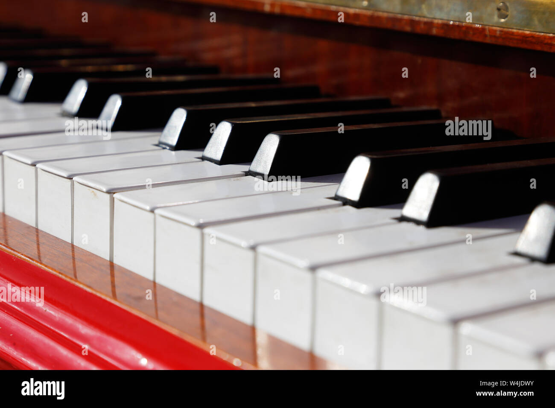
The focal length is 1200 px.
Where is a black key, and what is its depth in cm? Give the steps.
Pixel: (343, 147)
Edges: (253, 160), (495, 137)
Size in pixels = sqrt((495 - 253)**2 + (160 - 137)**2) = 243 px
Real size ~ 8.4 cm
Distance = focal length * real size / size in pixels = 1200 * 8.4 / 243 = 41.5 cm
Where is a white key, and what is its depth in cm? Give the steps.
Pixel: (332, 249)
Edges: (257, 298), (523, 216)
Size in pixels = sqrt((523 - 257)**2 + (298 - 216)**2) = 278 px
Real size ~ 7.8 cm
Distance = focal length * real size / size in pixels = 1200 * 7.8 / 278 = 33.7 cm
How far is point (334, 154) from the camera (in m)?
0.416
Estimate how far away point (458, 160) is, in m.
0.385
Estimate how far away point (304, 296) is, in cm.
32.5
